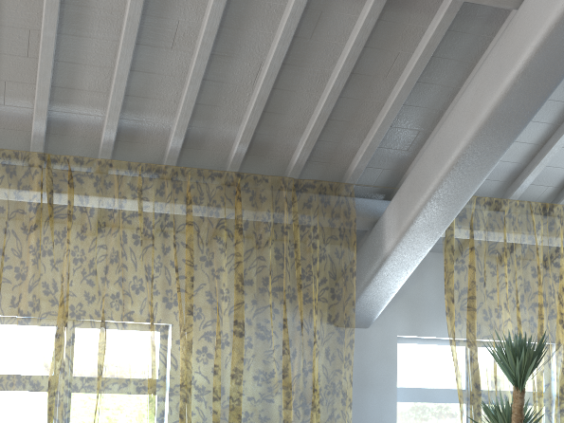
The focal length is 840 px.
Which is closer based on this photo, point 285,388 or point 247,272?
point 247,272

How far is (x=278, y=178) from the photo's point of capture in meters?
11.5

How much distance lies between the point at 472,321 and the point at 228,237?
279 inches

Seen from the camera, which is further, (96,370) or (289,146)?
(96,370)

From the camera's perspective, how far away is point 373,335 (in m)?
6.60

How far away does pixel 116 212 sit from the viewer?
11.2m

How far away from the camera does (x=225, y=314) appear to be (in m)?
10.8

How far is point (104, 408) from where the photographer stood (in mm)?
10434

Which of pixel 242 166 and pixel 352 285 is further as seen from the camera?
pixel 352 285

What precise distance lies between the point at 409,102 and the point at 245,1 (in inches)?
53.8

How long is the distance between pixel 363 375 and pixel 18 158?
6447mm

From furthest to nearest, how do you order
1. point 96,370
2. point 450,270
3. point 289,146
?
point 450,270 → point 96,370 → point 289,146

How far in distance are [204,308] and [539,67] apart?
726 centimetres

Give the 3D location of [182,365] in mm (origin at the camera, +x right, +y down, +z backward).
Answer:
(-1742, 2698, -14524)

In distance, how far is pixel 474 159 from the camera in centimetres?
504

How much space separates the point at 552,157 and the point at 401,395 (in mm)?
2181

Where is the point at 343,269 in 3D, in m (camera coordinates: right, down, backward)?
(0.83, 0.79, -11.43)

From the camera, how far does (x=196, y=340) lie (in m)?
10.9

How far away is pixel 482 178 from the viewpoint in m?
5.20

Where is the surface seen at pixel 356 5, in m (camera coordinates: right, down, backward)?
(0.41, -1.13, -4.75)

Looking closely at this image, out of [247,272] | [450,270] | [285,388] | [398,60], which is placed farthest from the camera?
[450,270]

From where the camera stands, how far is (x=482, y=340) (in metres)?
11.8

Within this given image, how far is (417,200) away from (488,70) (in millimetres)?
990
